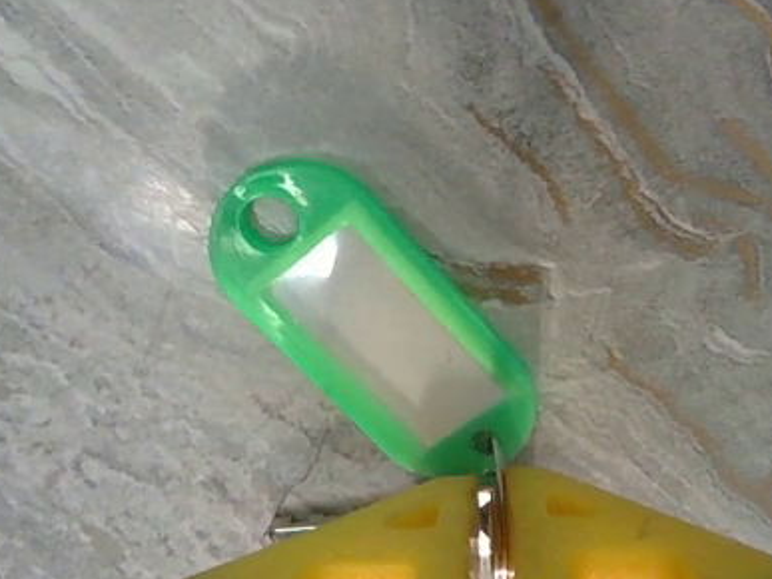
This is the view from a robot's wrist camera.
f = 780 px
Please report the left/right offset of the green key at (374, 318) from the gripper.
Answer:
0.015 m to the left.
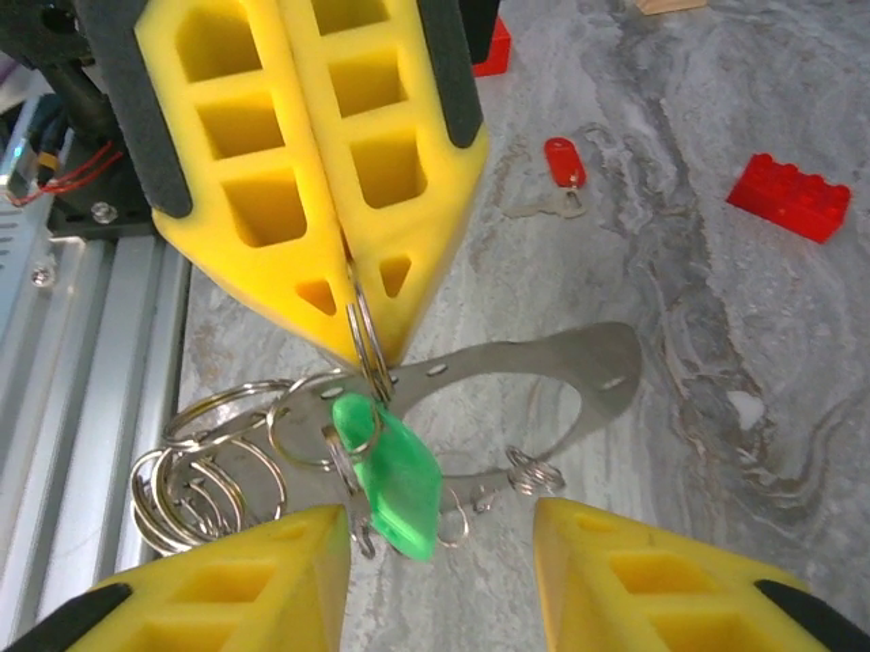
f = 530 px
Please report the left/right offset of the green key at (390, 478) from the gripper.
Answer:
0.010 m to the left.
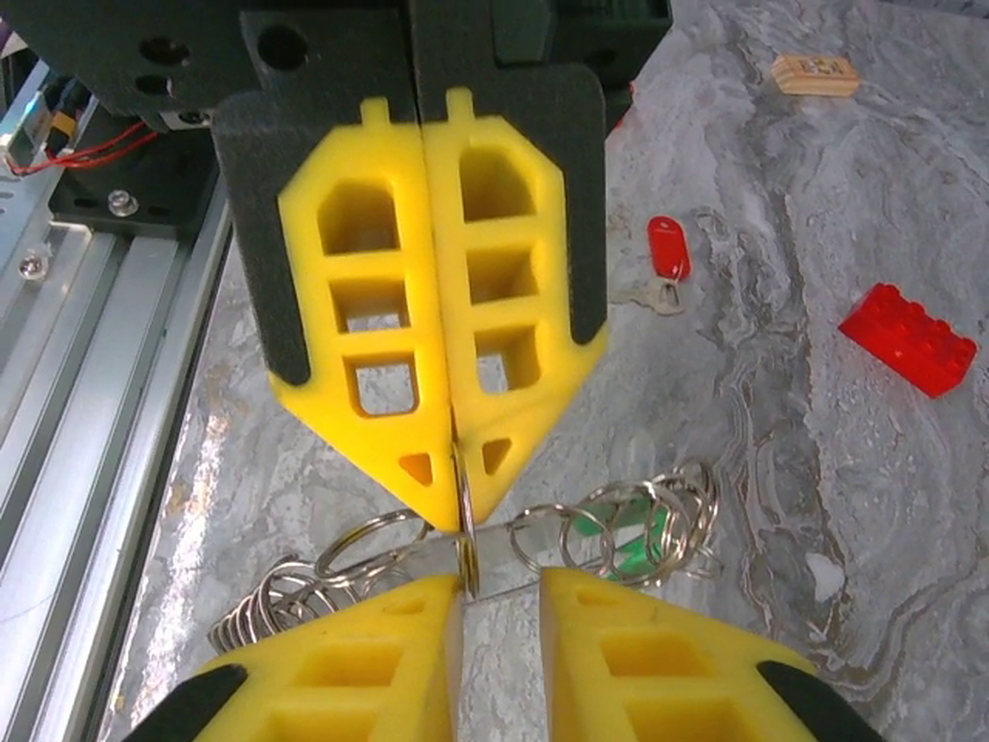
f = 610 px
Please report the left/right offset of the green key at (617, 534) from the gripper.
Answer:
0.053 m to the right.
